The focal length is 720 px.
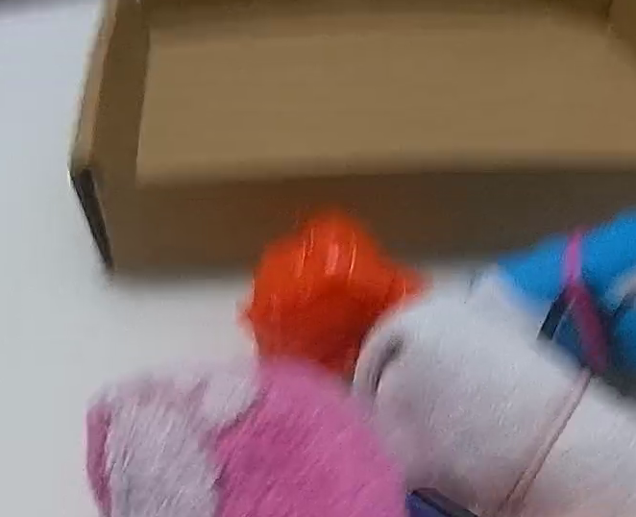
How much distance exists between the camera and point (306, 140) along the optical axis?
329mm

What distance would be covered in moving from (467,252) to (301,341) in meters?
0.094

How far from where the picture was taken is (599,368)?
194 mm

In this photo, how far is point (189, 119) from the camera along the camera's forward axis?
0.344 meters

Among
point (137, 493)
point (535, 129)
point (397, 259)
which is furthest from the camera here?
point (535, 129)

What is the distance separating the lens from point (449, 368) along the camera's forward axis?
163 mm

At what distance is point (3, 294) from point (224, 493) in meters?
0.181

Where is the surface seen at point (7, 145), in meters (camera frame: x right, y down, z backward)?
(-0.156, -0.060, -0.341)

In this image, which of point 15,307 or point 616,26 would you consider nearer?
point 15,307

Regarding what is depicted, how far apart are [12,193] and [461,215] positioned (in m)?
0.200

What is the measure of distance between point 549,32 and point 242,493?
40.0cm

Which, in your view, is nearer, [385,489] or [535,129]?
[385,489]

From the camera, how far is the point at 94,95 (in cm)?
27.2

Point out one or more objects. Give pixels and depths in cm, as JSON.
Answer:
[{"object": "pink fuzzy sock", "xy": [251, 516], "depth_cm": 11.6}]

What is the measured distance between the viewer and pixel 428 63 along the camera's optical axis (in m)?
0.387

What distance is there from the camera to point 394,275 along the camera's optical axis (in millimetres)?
204

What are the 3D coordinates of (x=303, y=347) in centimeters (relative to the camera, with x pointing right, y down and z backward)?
(-0.4, 2.5, -20.2)

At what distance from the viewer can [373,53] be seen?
39.6cm
